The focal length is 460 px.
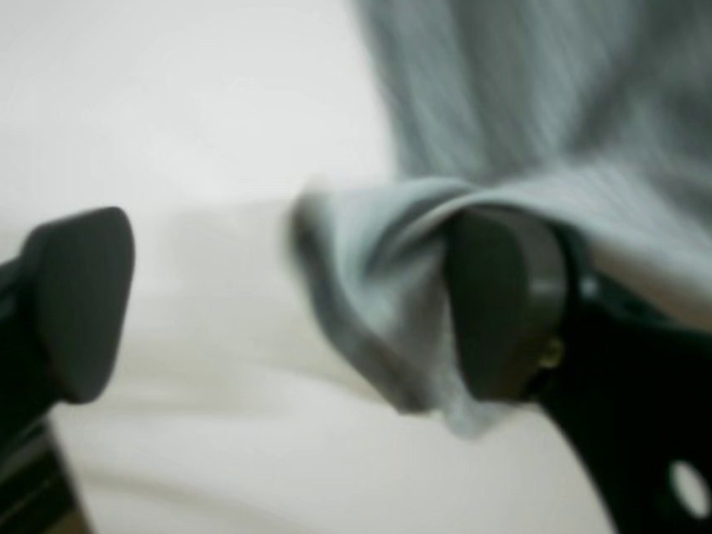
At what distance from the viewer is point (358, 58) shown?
172 millimetres

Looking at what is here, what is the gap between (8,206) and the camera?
0.769 feet

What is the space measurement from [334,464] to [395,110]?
0.540 feet

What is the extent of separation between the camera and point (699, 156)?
14.5 centimetres

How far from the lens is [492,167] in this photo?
0.16m

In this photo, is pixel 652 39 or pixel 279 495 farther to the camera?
pixel 279 495

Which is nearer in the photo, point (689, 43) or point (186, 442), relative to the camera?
point (689, 43)

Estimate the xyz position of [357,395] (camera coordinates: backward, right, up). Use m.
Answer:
(-0.209, 0.000, -0.058)

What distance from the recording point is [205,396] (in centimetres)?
23.3

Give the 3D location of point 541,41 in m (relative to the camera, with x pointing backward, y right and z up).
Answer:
(-0.152, 0.058, 0.072)

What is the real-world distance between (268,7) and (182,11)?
0.139 feet

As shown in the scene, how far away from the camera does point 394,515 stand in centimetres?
21.8

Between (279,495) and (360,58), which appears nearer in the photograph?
(360,58)

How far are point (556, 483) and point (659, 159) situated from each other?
126mm

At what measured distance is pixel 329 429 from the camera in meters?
0.22

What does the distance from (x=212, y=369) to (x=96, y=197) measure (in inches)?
4.23

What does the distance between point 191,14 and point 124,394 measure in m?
0.20

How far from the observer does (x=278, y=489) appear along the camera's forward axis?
0.24 metres

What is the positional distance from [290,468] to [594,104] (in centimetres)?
20.5

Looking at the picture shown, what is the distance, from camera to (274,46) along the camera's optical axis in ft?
0.59

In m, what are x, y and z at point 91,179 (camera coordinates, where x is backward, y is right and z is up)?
(-0.220, -0.136, 0.045)
